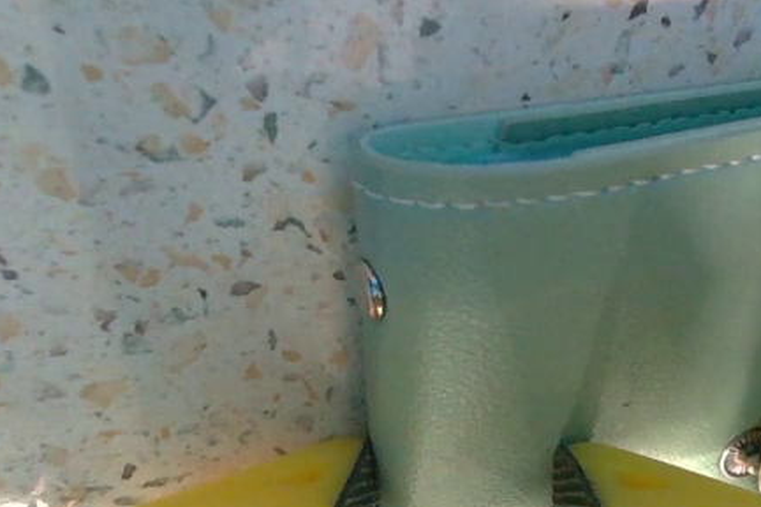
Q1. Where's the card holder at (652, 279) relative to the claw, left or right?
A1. Confirmed: right.

